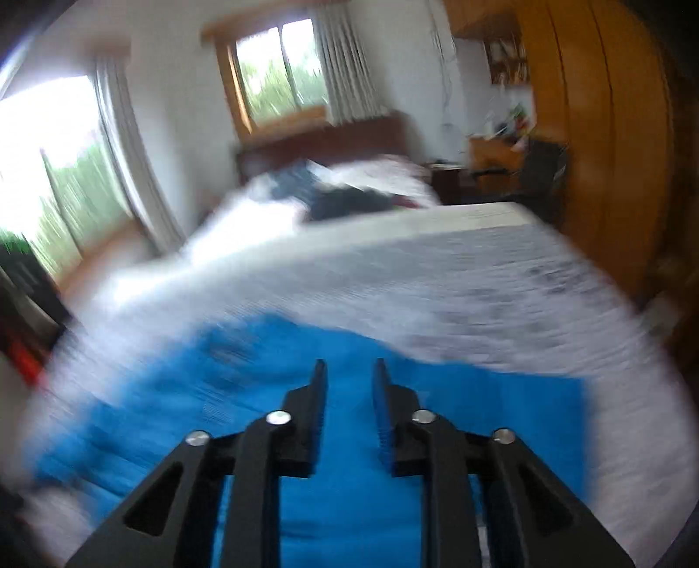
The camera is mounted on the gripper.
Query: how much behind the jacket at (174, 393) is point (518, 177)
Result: 120.9 cm
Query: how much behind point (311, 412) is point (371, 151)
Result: 242.0 cm
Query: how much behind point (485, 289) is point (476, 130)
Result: 193.1 cm
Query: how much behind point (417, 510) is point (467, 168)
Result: 230.6 cm
